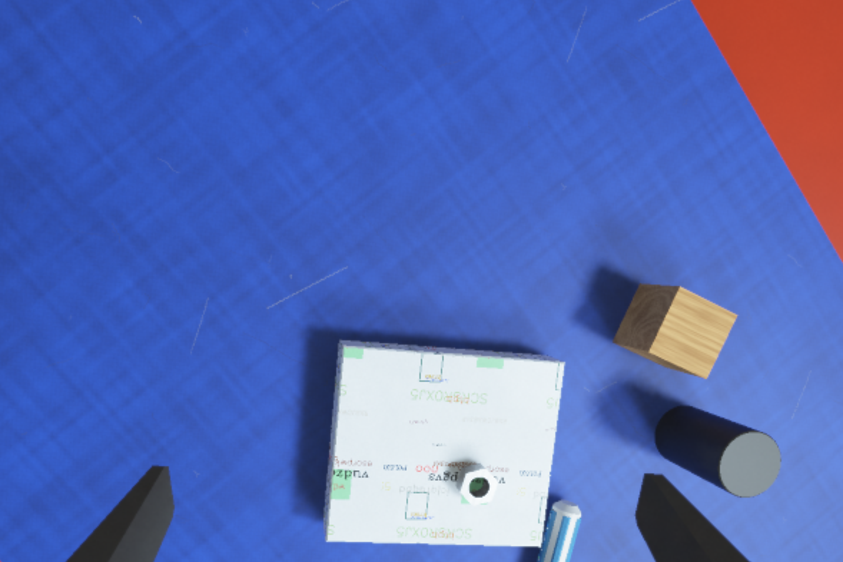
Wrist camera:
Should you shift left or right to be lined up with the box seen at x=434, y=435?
The box seen at x=434, y=435 lies to the gripper's right.
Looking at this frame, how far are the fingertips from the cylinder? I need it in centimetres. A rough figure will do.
The distance from the fingertips to the cylinder is 22 cm.
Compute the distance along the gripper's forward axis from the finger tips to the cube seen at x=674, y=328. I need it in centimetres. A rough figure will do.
The remaining forward travel before the fingers are even with the cube seen at x=674, y=328 is 16 cm.
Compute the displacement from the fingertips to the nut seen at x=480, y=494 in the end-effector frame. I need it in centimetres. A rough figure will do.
The gripper-frame move from the fingertips to the nut seen at x=480, y=494 is 4 cm right, 11 cm down and 14 cm forward.
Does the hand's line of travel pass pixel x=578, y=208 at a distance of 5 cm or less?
no
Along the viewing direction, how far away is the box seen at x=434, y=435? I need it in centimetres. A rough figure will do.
From where the picture was taken, the box seen at x=434, y=435 is about 29 cm away.
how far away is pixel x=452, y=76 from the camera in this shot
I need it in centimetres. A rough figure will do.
Measured from the camera, pixel x=452, y=76 is 29 cm away.
